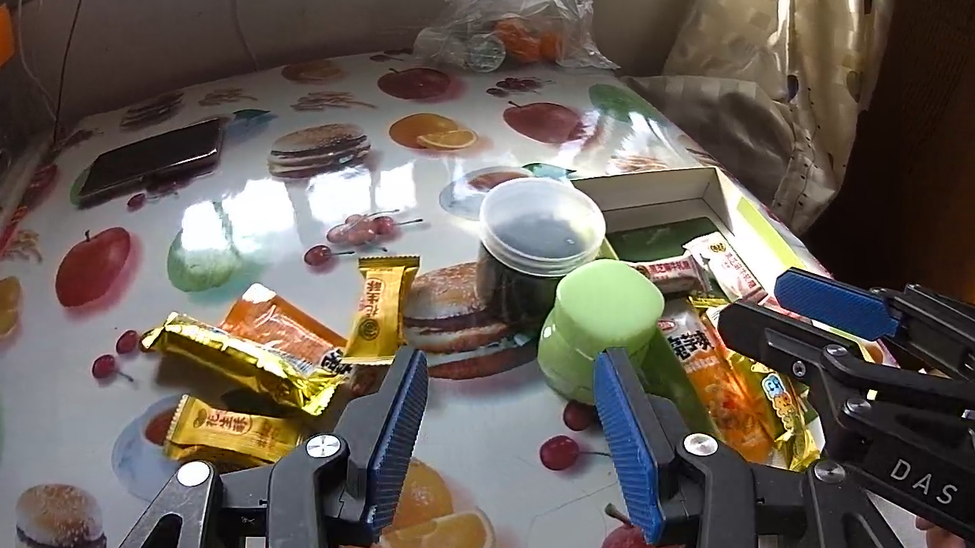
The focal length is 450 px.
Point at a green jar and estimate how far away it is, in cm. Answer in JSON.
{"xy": [605, 306], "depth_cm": 20.3}
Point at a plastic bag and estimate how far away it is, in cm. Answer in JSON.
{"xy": [519, 4], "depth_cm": 46.0}
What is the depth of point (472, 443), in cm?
21.1
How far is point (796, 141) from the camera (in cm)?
61.3
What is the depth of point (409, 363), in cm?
11.0
